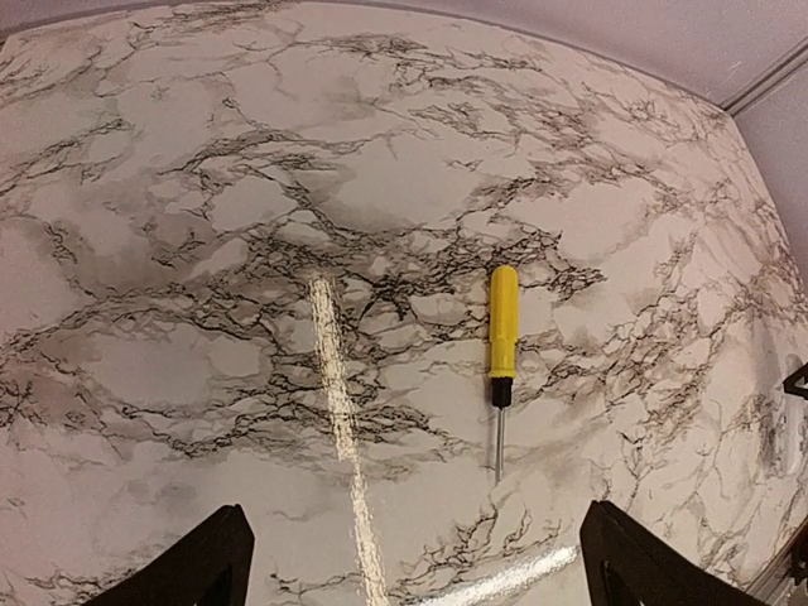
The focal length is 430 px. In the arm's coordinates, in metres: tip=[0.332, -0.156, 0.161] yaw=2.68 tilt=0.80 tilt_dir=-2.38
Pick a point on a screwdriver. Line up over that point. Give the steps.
Screwdriver: at (503, 333)
Going straight down, the gripper lands at: (329, 484)
Gap right in the picture ≈ 0.110 m
Gap up in the picture ≈ 0.095 m
Picture right, in the arm's axes = (cos(yaw), sin(yaw)) = (cos(2.68), sin(2.68)) = (-0.895, 0.445)
Picture up, in the arm's axes = (-sin(yaw), cos(yaw)) = (-0.445, -0.895)
Move = gap right · picture right + gap up · picture up = 0.110 · (-0.895, 0.445) + 0.095 · (-0.445, -0.895) = (-0.141, -0.036) m
Goal = tip + move = (0.332, -0.156) + (-0.141, -0.036) = (0.191, -0.192) m
Distance to move = √((-0.141)² + (-0.036)²) = 0.146 m
Already lined up (within 0.02 m)? 0.146 ≥ 0.02, so no
